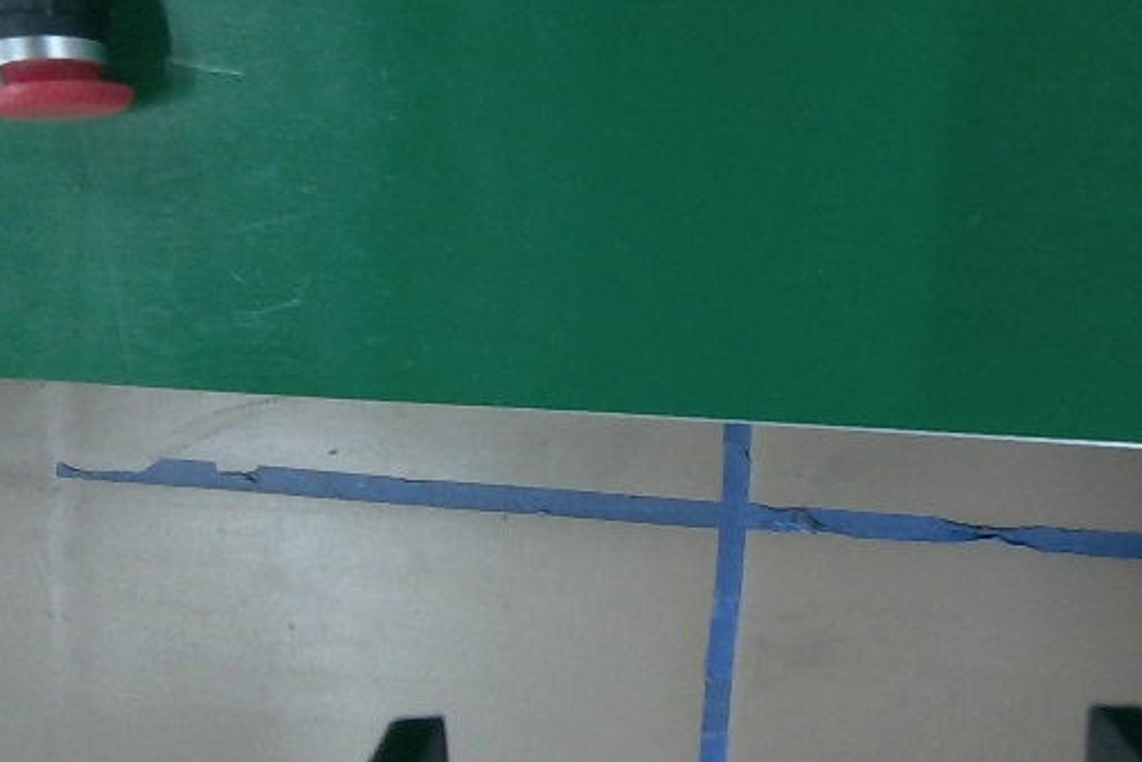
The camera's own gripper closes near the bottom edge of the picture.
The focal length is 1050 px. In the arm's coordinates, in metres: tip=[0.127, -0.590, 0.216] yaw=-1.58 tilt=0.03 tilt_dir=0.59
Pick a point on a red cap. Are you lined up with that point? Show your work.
Red cap: at (39, 86)
Going straight down, the gripper lands at: (732, 472)
Gap right in the image ≈ -0.187 m
Gap up in the image ≈ 0.128 m
Image right, in the arm's axes = (cos(yaw), sin(yaw)) = (cos(-1.58), sin(-1.58)) = (-0.009, -1.000)
Image up, in the arm's axes = (-sin(yaw), cos(yaw)) = (1.000, -0.009)
Move = gap right × image right + gap up × image up = -0.187 × (-0.009, -1.000) + 0.128 × (1.000, -0.009) = (0.130, 0.186) m
Goal = tip + move = (0.127, -0.590) + (0.130, 0.186) = (0.257, -0.404) m
Length of the move = √(0.130² + 0.186²) = 0.227 m
Lined up (within 0.02 m)? 0.227 ≥ 0.02, so no
